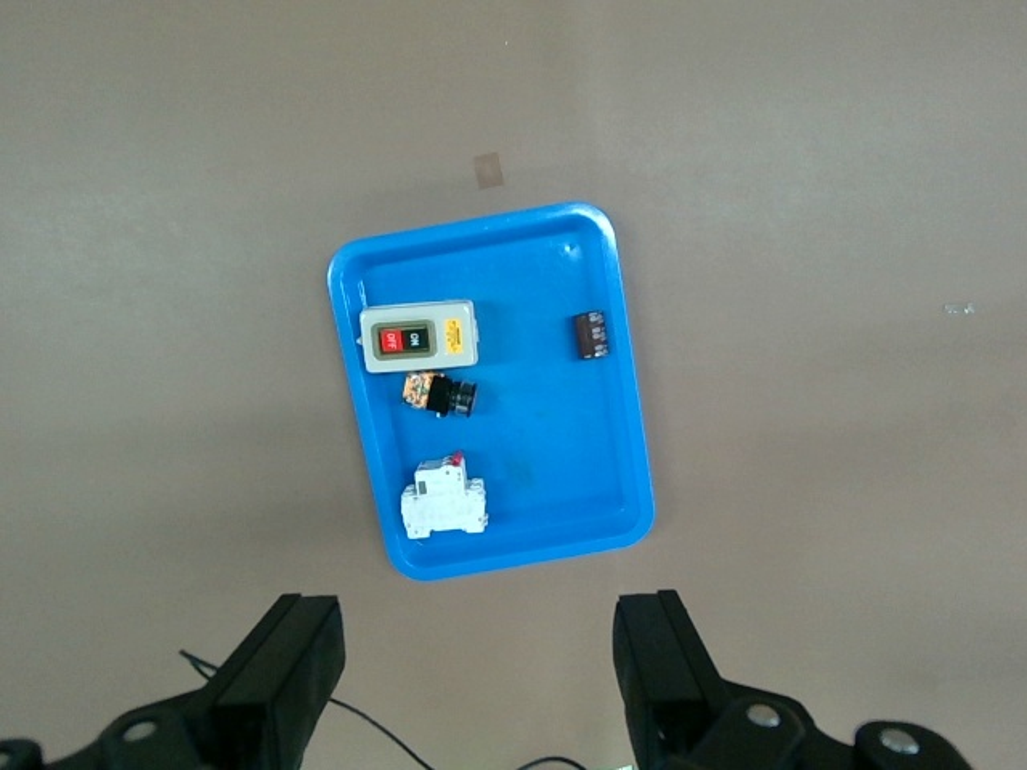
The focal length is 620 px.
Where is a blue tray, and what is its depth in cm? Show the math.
Position in the image: (554, 433)
Edge pixels: (464, 222), (524, 563)
Span in pixels = √((524 - 464)² + (563 - 222)²) = 346 px
Actual span ≈ 33.2 cm
Distance = focal length · actual span / span in pixels = 620 · 33.2 / 346 = 59.5 cm
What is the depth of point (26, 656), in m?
0.653
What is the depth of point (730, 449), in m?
0.625
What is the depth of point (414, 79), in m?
0.561
